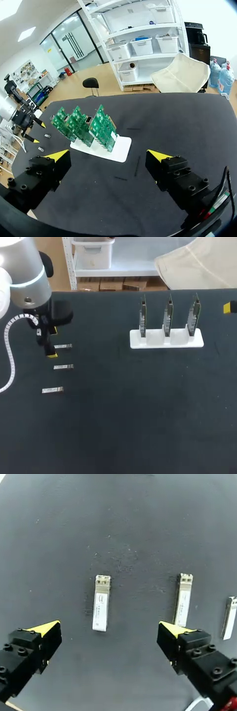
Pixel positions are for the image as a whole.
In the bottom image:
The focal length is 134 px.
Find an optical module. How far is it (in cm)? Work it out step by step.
Position in the image: (102, 602)
Edges: (99, 631), (103, 575)
Span in the image = √((103 - 99)² + (631 - 575)²) = 56 px
Real span ≈ 5.7 cm
Depth = focal length · real span / span in the image = 134 · 5.7 / 56 = 13.6 cm
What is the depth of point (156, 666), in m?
0.119
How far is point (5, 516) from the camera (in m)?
0.164
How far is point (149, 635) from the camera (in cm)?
12.5
